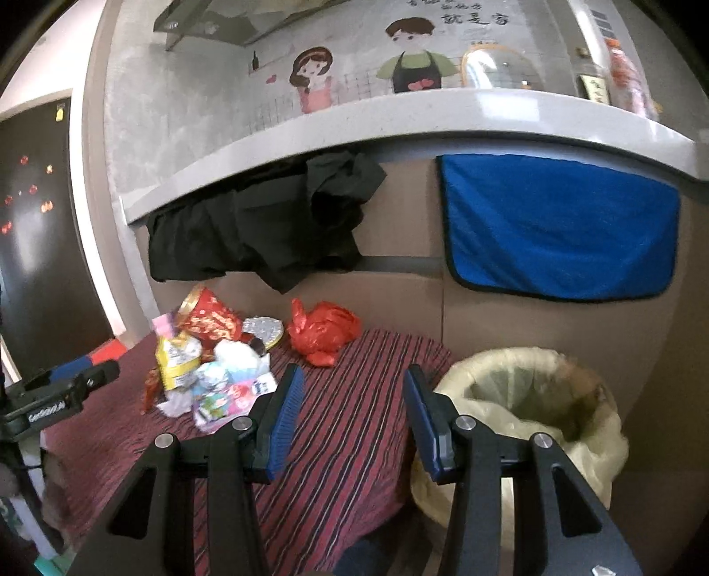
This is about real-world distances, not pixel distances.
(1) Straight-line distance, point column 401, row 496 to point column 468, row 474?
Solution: 24.7 cm
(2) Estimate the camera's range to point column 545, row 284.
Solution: 27.1 cm
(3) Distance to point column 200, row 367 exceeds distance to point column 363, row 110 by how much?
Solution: 4.0 cm
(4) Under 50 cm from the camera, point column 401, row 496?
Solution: yes
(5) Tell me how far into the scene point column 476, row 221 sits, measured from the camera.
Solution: 28.2 cm
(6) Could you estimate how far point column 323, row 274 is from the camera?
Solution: 43.0 cm
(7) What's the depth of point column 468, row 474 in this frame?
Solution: 5.3 cm
